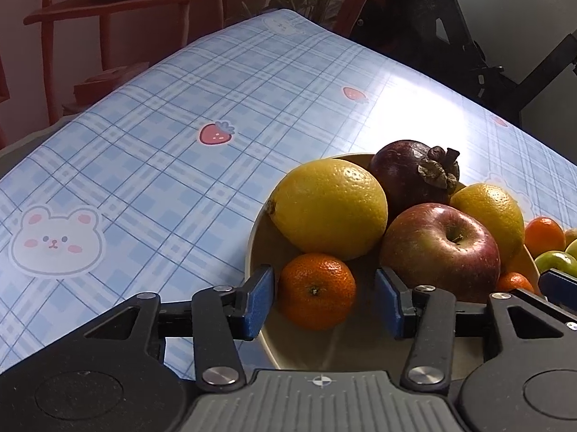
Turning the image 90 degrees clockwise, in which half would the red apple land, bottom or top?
bottom
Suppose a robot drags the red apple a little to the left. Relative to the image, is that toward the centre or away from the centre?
toward the centre
